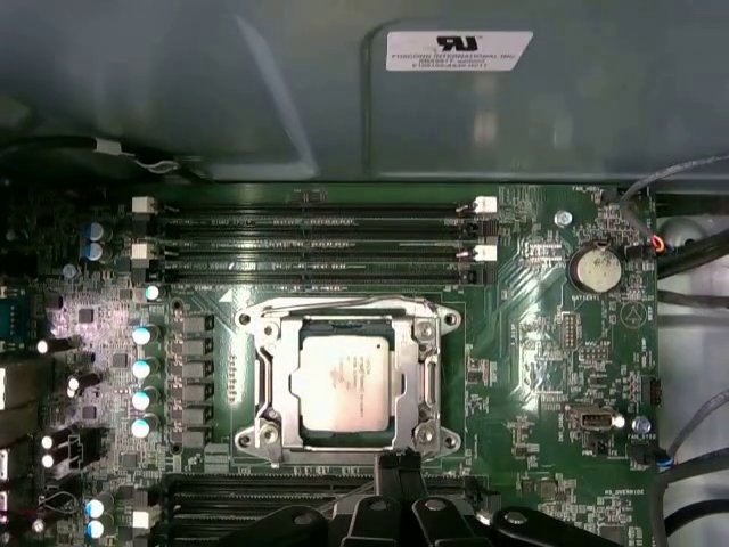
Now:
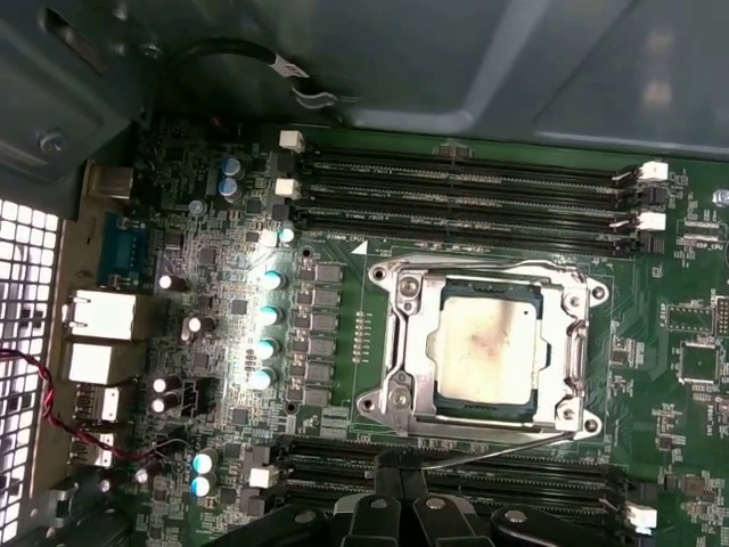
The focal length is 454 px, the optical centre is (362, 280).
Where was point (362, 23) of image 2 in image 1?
[155, 115]
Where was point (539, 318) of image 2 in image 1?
[392, 350]
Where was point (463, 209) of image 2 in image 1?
[316, 252]
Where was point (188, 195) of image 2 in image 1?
[63, 259]
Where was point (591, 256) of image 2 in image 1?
[443, 285]
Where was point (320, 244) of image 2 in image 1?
[189, 295]
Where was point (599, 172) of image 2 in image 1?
[443, 205]
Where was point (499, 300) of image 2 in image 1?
[353, 336]
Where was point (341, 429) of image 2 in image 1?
[223, 464]
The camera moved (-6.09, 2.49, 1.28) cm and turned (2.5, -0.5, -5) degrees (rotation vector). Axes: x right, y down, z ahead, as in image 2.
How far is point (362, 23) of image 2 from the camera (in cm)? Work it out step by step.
Match in image 1: (155, 115)
Lens distortion: small
Corrected for the turn = (155, 115) rotated by (-2.5, 0.5, 5) degrees = (177, 121)
Disparity in x = 177 - 362 = -185 px
Pixels from centre = 177 - 362 = -185 px
Depth = (focal length * move right - pixels from centre * move ahead) / disparity = (454 * (-6.09) - (-185) * 1.28) / (-185) = (-2764.86 - (-236.8)) / (-185) = -2528.06 / (-185) = 13.7 cm
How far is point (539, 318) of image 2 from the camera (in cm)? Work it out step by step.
Match in image 1: (392, 350)
Lens distortion: small
Corrected for the turn = (392, 350) rotated by (-2.5, 0.5, 5) degrees = (389, 373)
Disparity in x = 389 - 539 = -150 px
Pixels from centre = 389 - 362 = 27 px
Depth = (focal length * move right - pixels from centre * move ahead) / disparity = (454 * (-6.09) - 27 * 1.28) / (-150) = (-2764.86 - 34.56) / (-150) = -2799.42 / (-150) = 18.7 cm
